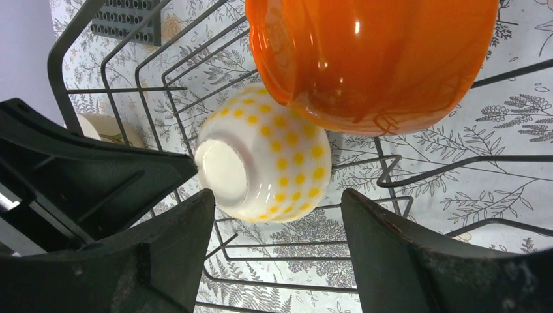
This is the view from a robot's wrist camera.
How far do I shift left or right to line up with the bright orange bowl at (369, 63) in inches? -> Right: 1.3 inches
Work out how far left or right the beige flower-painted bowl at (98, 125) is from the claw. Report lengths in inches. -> Left: 8.2 inches
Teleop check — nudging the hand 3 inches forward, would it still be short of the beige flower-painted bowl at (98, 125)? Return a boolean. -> True
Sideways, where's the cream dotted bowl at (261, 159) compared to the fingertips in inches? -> Left: 0.4 inches
